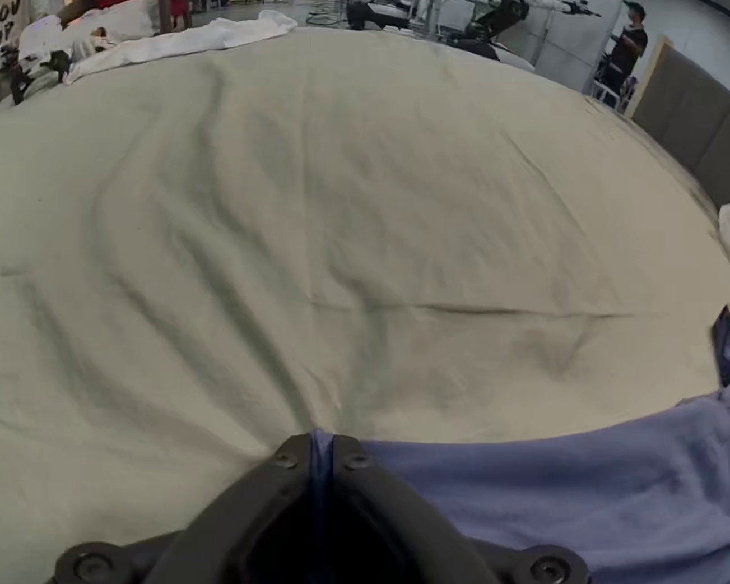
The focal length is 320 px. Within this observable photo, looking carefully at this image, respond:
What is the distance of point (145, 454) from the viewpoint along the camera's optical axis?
83 mm

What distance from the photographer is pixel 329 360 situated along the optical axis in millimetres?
118

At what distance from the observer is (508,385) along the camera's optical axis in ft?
0.411

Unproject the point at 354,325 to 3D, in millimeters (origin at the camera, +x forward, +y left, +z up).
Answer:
(129, 4, -14)

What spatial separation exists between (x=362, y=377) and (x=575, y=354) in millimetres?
114

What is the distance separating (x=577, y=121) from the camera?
43.9cm

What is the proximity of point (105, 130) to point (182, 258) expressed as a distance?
0.213 meters

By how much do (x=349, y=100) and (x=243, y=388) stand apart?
0.276 metres

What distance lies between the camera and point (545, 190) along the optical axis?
0.765ft

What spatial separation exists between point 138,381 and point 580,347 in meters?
0.208

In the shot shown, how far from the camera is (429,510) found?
66mm

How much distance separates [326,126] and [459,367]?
202 mm

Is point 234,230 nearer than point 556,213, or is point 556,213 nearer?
point 234,230

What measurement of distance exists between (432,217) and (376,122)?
12.2 centimetres

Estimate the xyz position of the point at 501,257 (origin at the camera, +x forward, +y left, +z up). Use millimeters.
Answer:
(171, -78, 20)

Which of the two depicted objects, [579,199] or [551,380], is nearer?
[551,380]

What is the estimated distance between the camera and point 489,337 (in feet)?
0.452

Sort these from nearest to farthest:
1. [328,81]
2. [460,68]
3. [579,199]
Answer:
[579,199] < [328,81] < [460,68]

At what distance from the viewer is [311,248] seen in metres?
0.149

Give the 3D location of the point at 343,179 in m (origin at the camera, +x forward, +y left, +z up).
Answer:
(0.187, 0.012, 0.069)

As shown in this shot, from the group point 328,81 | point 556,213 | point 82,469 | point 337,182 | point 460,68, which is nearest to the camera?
point 82,469

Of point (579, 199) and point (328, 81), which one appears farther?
point (328, 81)

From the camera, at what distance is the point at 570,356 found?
14.0 centimetres
